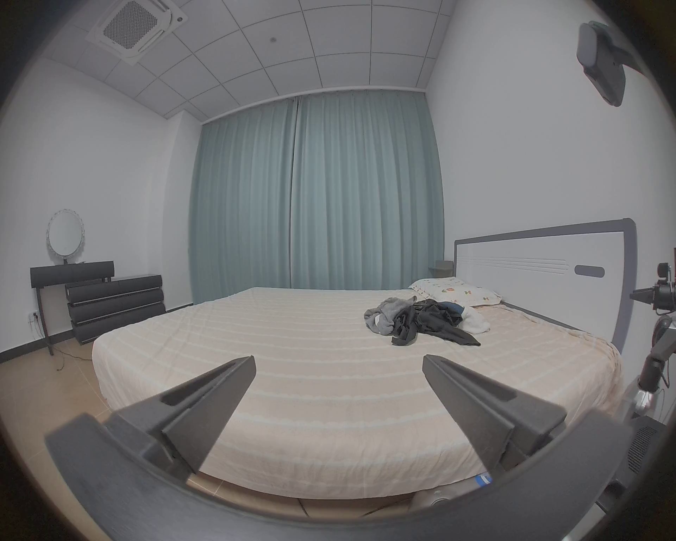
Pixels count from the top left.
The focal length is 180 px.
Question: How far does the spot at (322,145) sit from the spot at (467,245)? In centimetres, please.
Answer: About 184 cm, straight-line.

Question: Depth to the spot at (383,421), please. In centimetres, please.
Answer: 28 cm.

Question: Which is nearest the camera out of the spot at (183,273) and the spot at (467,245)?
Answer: The spot at (467,245) is in front.

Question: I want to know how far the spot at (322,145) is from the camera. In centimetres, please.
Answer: The spot at (322,145) sits about 186 cm away.

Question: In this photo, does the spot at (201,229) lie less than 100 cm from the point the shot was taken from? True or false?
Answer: False

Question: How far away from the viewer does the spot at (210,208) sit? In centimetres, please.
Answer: Estimated at 207 cm.

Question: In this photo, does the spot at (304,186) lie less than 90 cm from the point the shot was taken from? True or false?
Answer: False

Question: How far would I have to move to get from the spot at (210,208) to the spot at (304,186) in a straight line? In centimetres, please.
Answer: I get 135 cm.

